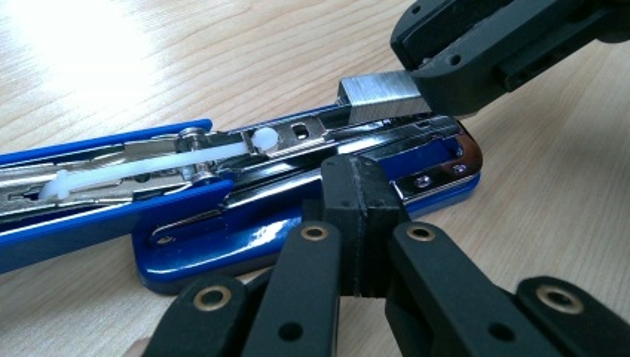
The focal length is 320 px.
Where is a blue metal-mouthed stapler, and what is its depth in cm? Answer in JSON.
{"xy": [189, 186], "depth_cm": 8.5}
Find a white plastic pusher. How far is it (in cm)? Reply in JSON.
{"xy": [70, 182], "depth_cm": 7.9}
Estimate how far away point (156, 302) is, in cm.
9.7
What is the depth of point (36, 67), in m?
0.141
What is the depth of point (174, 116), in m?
0.138
